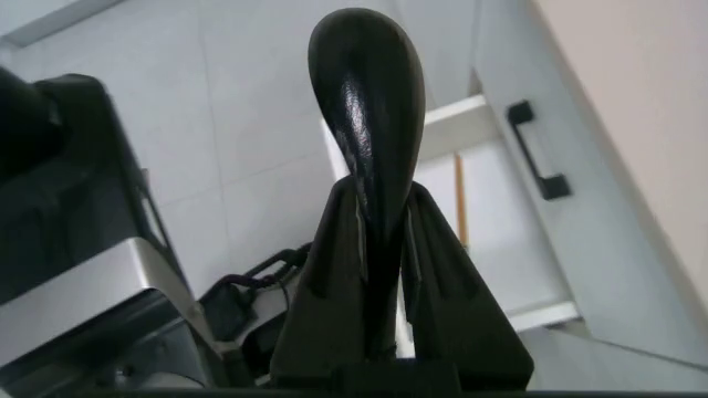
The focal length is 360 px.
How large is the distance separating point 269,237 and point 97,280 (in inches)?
34.11

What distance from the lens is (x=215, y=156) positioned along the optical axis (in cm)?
128.2

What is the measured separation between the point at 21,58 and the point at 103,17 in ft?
1.703

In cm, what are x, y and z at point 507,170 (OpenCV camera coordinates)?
(26.4, -4.5, 61.3)

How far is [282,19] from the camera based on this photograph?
4.344ft

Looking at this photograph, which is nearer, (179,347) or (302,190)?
(179,347)

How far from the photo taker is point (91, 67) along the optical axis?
1.595 meters

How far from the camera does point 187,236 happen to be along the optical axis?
1240 millimetres

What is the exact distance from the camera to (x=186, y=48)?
144.3 centimetres

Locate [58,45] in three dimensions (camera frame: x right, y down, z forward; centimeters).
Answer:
(-140.3, -72.4, 170.6)

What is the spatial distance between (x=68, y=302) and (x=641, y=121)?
0.413m

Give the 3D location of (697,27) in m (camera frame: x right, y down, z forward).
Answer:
(0.200, -0.099, 0.208)

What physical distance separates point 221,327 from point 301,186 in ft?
1.634

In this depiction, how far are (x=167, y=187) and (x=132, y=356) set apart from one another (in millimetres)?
1145

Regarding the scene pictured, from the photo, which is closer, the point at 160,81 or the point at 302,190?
the point at 302,190

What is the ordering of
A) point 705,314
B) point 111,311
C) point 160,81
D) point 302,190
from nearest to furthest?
point 705,314, point 111,311, point 302,190, point 160,81

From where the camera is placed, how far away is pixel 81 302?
0.281 metres

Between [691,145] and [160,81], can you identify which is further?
[160,81]

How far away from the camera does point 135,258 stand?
28.9 cm

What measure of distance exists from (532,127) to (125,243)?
38.2cm

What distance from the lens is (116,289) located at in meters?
0.281

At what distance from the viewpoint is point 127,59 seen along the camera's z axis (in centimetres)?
153.7

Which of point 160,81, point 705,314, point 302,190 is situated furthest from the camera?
point 160,81
